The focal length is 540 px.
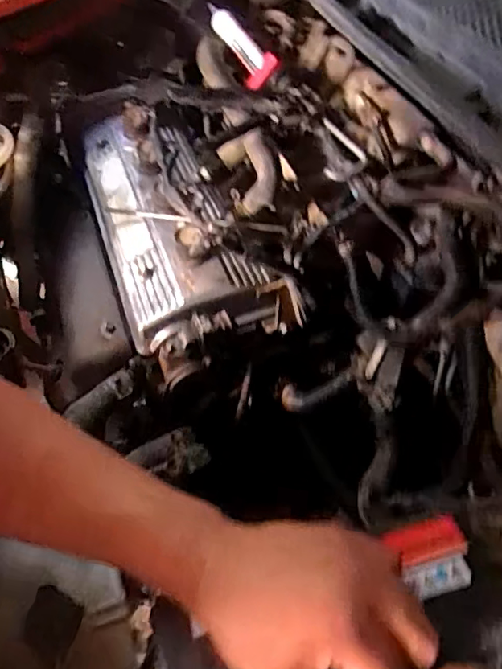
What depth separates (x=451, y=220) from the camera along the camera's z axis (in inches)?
23.91

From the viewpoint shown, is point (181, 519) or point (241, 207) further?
point (241, 207)

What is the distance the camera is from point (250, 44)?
2.268ft

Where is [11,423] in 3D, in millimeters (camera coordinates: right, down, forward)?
(-163, 59, 355)

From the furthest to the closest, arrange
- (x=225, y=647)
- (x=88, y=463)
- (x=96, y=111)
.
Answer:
(x=96, y=111)
(x=88, y=463)
(x=225, y=647)

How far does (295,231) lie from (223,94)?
0.634ft

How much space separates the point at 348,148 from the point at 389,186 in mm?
82

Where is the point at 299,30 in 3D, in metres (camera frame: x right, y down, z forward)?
(0.070, -0.449, 0.759)

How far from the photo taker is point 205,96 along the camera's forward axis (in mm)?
615

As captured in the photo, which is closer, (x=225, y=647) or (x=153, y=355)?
(x=225, y=647)

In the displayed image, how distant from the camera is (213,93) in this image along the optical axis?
622 millimetres

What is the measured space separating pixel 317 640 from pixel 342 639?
0.52 inches

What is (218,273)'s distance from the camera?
0.59 metres

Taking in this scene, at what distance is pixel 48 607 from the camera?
1.401 feet

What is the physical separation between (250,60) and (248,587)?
627 millimetres

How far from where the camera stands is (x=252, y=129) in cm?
61.9

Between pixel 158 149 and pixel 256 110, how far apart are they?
0.13m

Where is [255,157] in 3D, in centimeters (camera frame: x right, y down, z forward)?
(0.4, -21.6, 63.1)

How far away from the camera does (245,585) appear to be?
0.33m

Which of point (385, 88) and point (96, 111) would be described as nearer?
point (385, 88)

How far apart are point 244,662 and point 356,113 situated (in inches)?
23.53

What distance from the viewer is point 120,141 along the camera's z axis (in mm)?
727

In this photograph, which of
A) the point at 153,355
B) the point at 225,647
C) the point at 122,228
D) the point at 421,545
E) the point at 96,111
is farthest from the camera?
the point at 96,111
